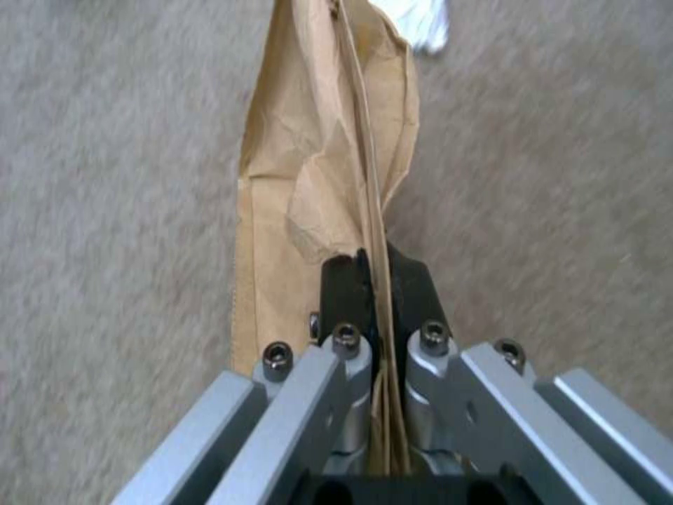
Let me know whether the surface at column 296, row 149 is farther from the camera than 40 centimetres.
(A) No
(B) Yes

A

Let me know the depth of the surface at column 70, row 120.
(A) 83.5 centimetres
(B) 24.8 centimetres
(C) 13.5 centimetres
(D) 45.5 centimetres

B

Can you tell me whether the surface at column 284, row 79 or the surface at column 113, row 240 is closer to the camera?
(A) the surface at column 113, row 240
(B) the surface at column 284, row 79

B

Let me know the depth of the surface at column 217, row 41.
(A) 25.9 centimetres
(B) 11.8 centimetres

A

the depth at the surface at column 599, row 194?
(A) 10.0 centimetres
(B) 32.5 centimetres
(C) 18.1 centimetres

C

depth of the surface at column 629, row 113
(A) 39.8 centimetres
(B) 19.7 centimetres

B

Distance from the surface at column 599, row 194 to the surface at column 284, row 79?
(A) 11.6 centimetres
(B) 5.2 centimetres
(C) 7.8 centimetres
(D) 17.3 centimetres

D

